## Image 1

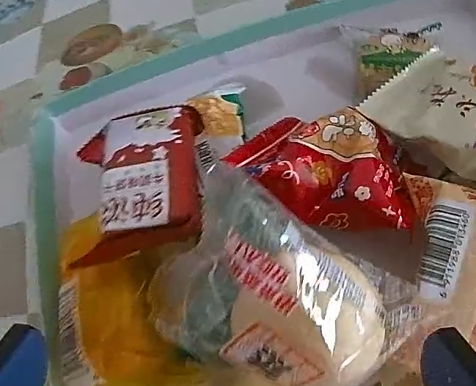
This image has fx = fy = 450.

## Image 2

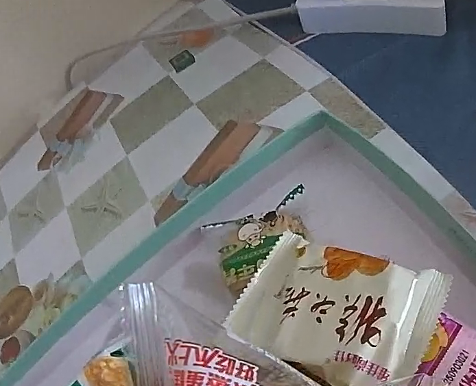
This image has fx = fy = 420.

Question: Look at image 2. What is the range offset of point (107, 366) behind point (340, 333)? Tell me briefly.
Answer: Relative to point (340, 333), point (107, 366) is further back by 5.8 cm.

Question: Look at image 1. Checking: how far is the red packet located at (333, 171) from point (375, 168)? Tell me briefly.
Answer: The real-world distance between the red packet located at (333, 171) and point (375, 168) is approximately 1.9 cm.

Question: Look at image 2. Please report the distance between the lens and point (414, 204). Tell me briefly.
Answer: Looking through the camera, point (414, 204) is about 20.6 cm away.

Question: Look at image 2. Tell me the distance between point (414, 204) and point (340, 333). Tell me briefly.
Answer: Straight-line distance, point (414, 204) to point (340, 333): 9.3 cm.

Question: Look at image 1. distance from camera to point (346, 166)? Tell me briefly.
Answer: Point (346, 166) lies at roughly 18.5 cm from the camera.

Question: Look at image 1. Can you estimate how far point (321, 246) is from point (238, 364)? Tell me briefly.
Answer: Point (238, 364) and point (321, 246) are 5.0 cm apart.

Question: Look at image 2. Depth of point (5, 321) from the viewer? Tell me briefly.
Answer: The range from the camera to point (5, 321) is 29.9 cm.

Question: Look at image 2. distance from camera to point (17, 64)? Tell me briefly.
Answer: The estimated depth of point (17, 64) from the camera is 38.6 cm.

